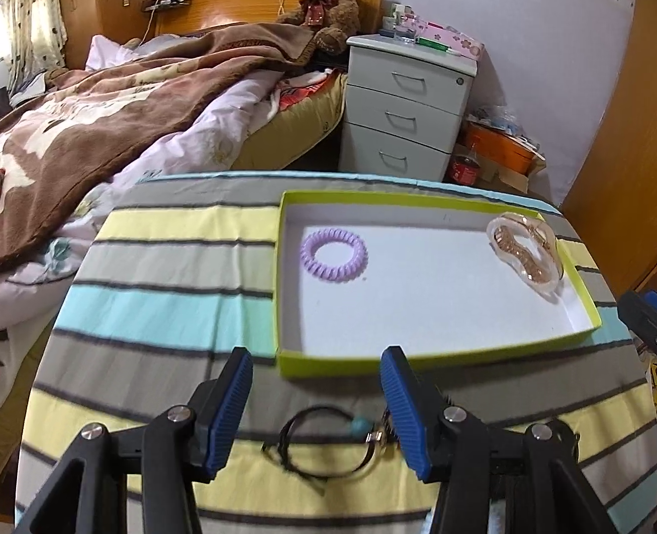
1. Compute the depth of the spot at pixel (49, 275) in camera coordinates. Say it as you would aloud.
twenty-nine centimetres
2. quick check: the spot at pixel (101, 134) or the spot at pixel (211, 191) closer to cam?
the spot at pixel (211, 191)
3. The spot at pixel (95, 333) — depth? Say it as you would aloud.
eighteen centimetres
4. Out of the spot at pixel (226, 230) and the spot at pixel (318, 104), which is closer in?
the spot at pixel (226, 230)
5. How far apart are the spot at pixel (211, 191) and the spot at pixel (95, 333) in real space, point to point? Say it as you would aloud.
eighteen centimetres
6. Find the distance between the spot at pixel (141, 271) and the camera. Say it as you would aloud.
twenty-two centimetres
